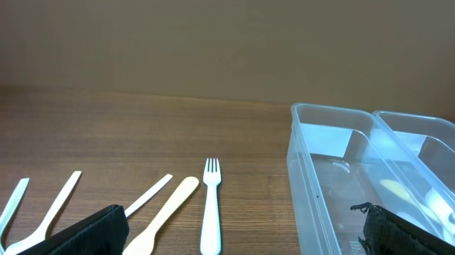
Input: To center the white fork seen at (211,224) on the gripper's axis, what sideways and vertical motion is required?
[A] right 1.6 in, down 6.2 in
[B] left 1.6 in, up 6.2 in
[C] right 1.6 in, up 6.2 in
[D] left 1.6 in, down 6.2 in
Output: D
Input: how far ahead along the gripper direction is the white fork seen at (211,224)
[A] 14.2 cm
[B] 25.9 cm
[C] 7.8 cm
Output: A
